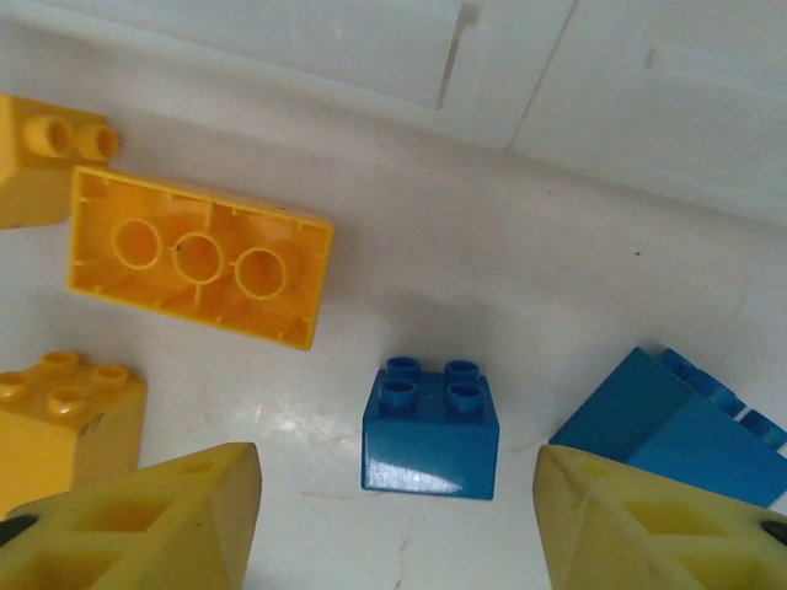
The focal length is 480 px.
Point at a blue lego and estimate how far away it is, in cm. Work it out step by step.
Pixel: (431, 423)
Edge pixels: (362, 421), (499, 431)
Apparent size = √((499 − 362)² + (431 − 421)²) = 137 px
Real size ≈ 3.1 cm
Depth = focal length × real size ÷ apparent size = 480 × 3.1 ÷ 137 = 10.9 cm
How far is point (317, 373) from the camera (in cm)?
14.4
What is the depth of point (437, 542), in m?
0.153
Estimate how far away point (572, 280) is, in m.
0.131
